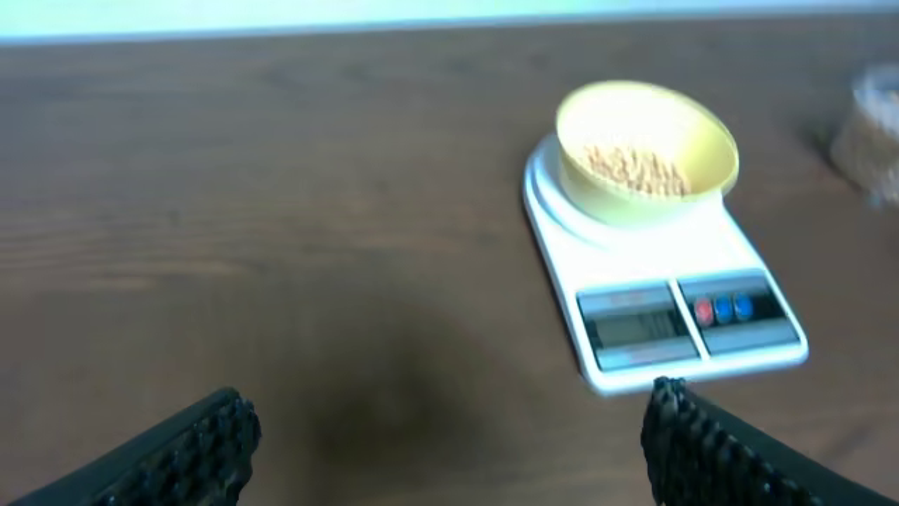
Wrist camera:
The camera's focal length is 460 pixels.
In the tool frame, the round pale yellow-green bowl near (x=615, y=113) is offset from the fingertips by five inches to the right, one inch up and eleven inches forward.
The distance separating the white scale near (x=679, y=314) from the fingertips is ten inches.
